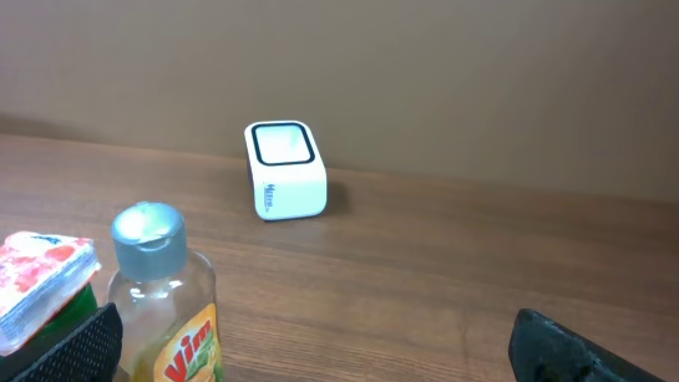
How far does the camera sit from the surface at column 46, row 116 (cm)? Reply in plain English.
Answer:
The estimated depth of the surface at column 46, row 116 from the camera is 67.2 centimeters.
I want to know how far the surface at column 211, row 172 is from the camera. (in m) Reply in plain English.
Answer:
Relative to the camera, the surface at column 211, row 172 sits at a depth of 0.601 meters.
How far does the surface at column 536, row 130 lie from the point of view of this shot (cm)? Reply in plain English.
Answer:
The camera sees the surface at column 536, row 130 at a depth of 58.1 centimeters.
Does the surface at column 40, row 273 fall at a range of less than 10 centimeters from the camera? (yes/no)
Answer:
no
